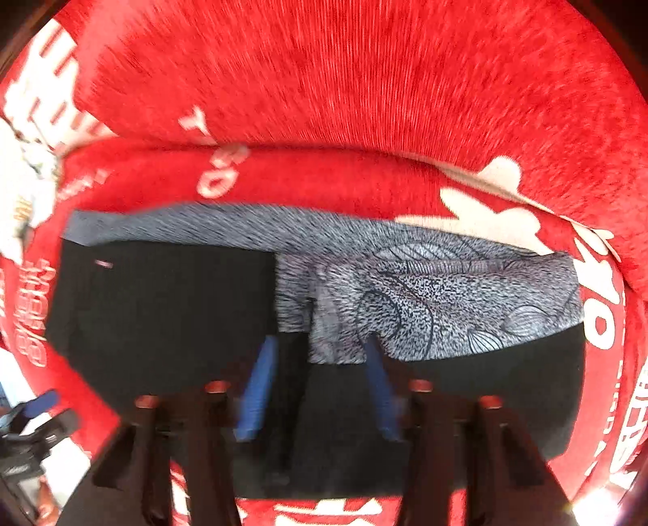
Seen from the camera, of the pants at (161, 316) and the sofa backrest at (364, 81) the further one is the pants.
